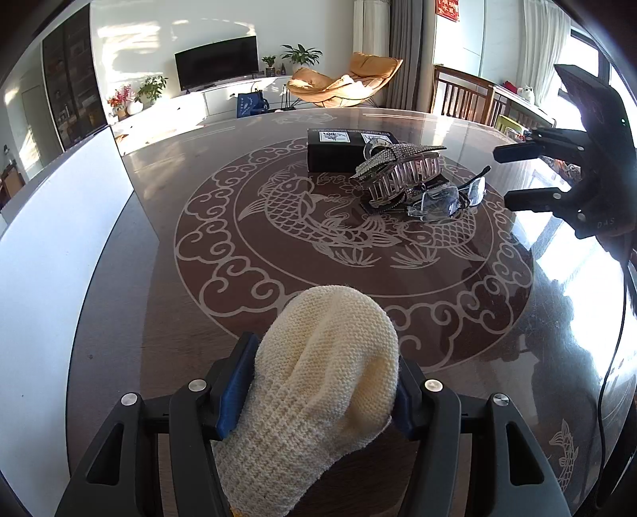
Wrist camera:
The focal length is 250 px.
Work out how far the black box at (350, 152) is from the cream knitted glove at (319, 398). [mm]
213 millimetres

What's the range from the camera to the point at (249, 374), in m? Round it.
0.09 metres

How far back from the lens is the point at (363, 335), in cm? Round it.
9 centimetres

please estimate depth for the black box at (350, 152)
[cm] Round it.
21 centimetres

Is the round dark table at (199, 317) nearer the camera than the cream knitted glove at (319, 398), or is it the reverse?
the cream knitted glove

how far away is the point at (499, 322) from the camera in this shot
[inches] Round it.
5 inches

